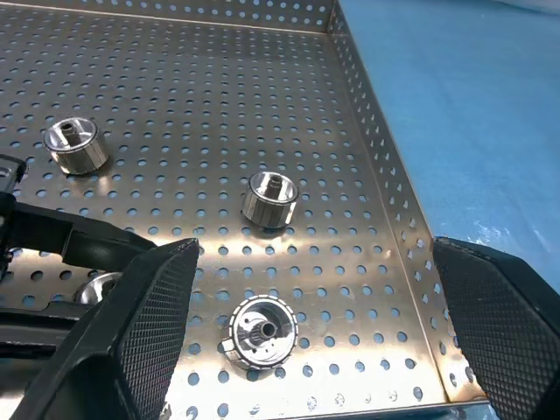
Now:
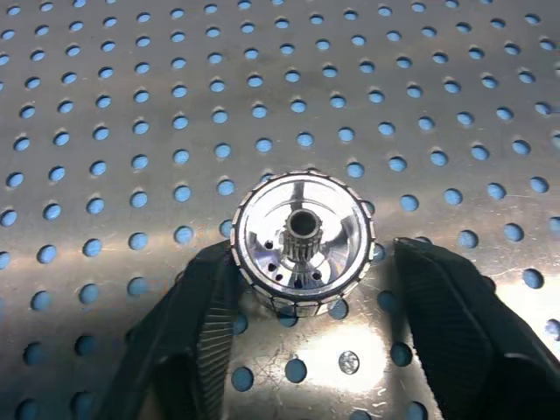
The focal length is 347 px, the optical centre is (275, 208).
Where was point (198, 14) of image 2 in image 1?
[57, 66]
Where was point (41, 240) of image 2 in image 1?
out of view
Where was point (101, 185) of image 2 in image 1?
out of view
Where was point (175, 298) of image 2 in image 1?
on the gripper
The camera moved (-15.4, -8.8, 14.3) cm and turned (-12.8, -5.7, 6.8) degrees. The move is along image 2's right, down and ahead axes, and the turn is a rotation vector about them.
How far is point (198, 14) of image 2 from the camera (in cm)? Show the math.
Same point in image 1: (57, 66)
Lens distortion: small
Corrected for the turn = (57, 66) rotated by (12.8, 5.7, -6.8) degrees = (61, 5)
Disparity in x = 61 - 198 = -137 px
Pixels from centre = 61 - 275 = -214 px
Depth = (focal length × move right - pixels from centre × move ahead) / disparity = (347 × (-15.4) - (-214) × 14.3) / (-137) = (-5343.8 - (-3060.2)) / (-137) = -2283.6 / (-137) = 16.7 cm
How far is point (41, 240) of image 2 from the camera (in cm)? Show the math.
Same point in image 1: out of view, so can't triangulate
Depth ≈ 11.5 cm
